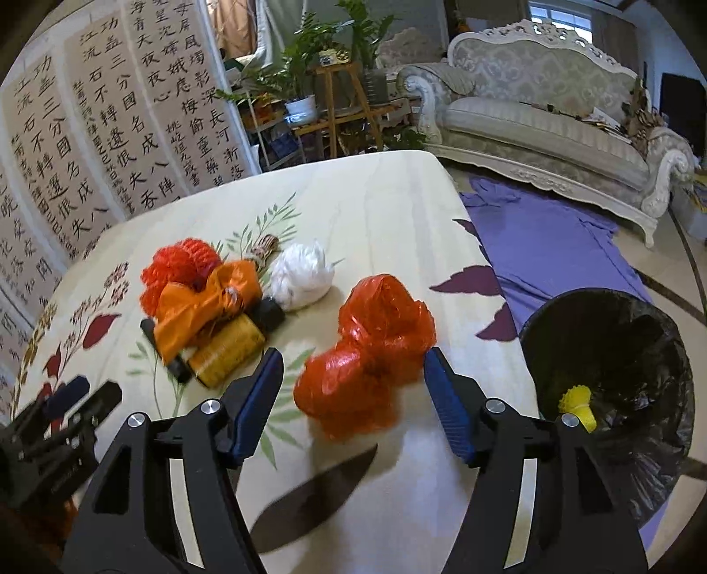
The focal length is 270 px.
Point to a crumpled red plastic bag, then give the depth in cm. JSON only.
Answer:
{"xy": [366, 353], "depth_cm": 11.4}

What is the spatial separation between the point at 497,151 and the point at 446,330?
62.05 inches

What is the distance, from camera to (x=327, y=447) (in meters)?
0.120

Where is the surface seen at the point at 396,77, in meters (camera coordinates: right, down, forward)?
(0.264, -1.307, 1.339)

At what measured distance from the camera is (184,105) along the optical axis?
752 millimetres

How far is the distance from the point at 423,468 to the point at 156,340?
0.518ft

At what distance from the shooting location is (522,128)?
1.058 metres

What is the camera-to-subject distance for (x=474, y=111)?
118.9cm

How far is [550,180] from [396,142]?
930mm

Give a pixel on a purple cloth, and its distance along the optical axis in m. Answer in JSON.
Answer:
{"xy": [552, 247], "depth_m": 0.995}

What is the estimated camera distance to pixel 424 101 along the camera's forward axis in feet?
4.416

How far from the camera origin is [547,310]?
0.222 meters

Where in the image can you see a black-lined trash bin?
[619,375]

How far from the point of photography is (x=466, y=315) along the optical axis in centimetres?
15.6

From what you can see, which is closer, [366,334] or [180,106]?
[366,334]

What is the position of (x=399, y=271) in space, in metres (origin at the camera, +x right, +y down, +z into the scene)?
(0.032, -0.010, 0.192)

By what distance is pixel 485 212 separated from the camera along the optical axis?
4.046ft

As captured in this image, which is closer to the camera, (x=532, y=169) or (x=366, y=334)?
(x=366, y=334)

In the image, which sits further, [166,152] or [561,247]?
[561,247]

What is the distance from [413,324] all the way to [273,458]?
101 millimetres
